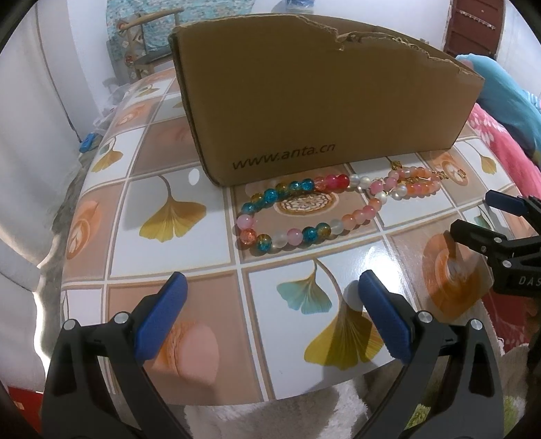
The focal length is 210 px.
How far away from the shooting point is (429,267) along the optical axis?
0.114 meters

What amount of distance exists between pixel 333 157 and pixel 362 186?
3.2 centimetres

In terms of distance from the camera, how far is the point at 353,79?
0.347 feet

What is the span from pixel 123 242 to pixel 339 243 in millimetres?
148

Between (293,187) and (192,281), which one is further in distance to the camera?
(293,187)

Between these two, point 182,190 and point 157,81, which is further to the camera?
point 157,81

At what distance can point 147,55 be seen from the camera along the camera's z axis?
849 mm

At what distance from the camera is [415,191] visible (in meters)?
0.146

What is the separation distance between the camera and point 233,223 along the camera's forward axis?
136mm

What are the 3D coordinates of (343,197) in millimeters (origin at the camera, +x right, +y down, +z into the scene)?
(53, -16, 147)

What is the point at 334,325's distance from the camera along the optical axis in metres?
0.099

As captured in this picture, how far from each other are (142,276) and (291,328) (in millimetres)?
94

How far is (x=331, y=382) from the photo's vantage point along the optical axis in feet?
0.269

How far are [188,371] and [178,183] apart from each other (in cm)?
13.3

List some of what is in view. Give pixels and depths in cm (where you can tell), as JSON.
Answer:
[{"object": "torn cardboard box", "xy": [322, 98], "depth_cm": 11.4}, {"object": "tiled table", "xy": [160, 272], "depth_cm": 11.6}, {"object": "multicoloured bead bracelet", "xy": [295, 213]}]

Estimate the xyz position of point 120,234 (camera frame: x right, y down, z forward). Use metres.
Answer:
(-0.111, 0.012, 0.129)

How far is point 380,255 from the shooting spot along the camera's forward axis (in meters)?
0.121

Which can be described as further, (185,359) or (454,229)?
(454,229)
